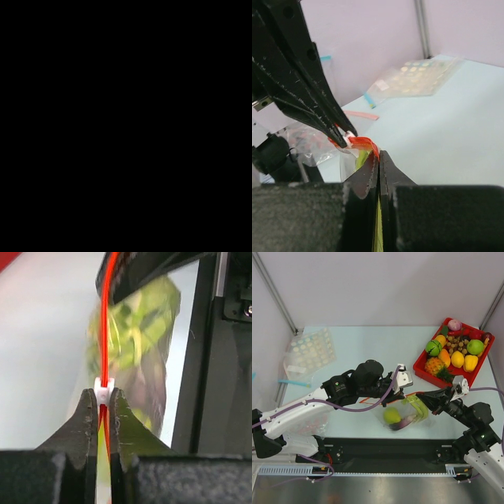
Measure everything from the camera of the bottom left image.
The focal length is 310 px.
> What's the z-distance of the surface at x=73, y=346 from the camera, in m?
Around 0.428 m.
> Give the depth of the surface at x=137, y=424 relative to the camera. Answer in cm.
Around 10.4 cm.
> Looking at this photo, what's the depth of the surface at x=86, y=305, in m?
Around 0.436 m.
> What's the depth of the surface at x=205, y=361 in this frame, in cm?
Around 43.1 cm.
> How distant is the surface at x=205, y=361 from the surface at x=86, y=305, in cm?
Around 18.2 cm.
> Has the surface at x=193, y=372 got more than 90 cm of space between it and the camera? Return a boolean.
False
